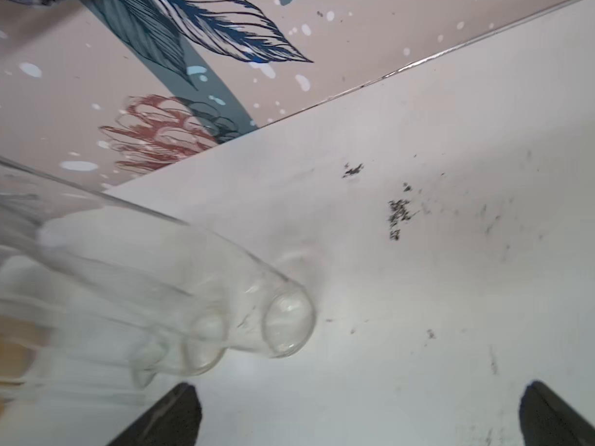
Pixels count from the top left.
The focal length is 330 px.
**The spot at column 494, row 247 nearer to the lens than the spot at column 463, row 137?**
Yes

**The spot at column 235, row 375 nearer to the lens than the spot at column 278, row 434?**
No

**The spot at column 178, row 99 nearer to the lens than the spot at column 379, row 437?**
No

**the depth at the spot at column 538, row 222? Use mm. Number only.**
268

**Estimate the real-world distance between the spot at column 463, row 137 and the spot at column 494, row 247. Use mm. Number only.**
133

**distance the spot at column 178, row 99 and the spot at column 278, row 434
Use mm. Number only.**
481

